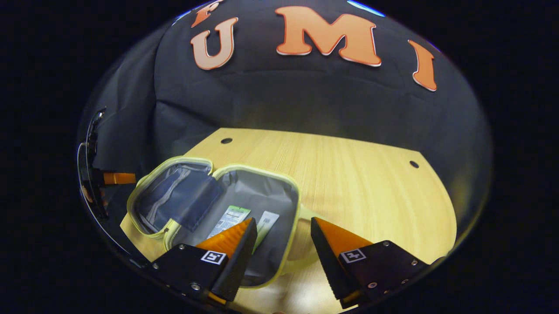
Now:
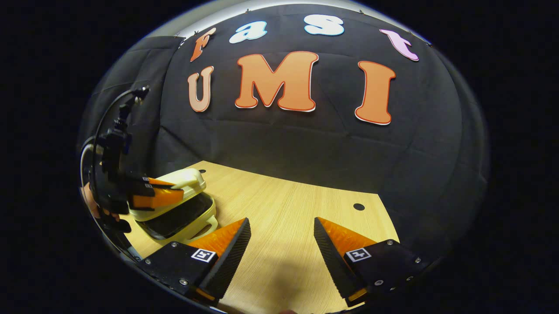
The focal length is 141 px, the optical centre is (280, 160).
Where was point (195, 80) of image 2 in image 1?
[205, 37]
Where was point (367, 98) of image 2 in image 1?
[420, 66]
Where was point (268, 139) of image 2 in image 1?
[325, 92]
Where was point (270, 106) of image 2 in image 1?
[329, 54]
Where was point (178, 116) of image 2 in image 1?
[181, 83]
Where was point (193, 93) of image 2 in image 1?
[201, 51]
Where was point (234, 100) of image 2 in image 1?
[275, 47]
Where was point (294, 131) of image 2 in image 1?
[358, 85]
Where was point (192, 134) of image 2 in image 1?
[205, 98]
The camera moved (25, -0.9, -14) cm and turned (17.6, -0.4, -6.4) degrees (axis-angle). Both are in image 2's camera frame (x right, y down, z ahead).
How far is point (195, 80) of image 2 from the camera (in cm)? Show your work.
In image 1: (205, 37)
Lens distortion: too large to triangulate
Estimated depth ~ 61.4 cm
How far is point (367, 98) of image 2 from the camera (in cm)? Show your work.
In image 1: (420, 66)
Lens distortion: too large to triangulate
Estimated depth ~ 42.2 cm
